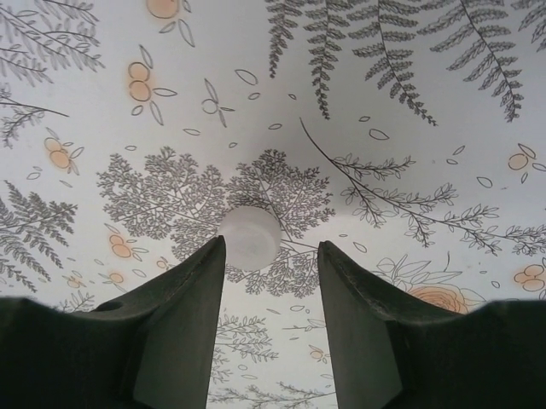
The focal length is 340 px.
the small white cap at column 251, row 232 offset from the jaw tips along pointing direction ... 0.5 inches
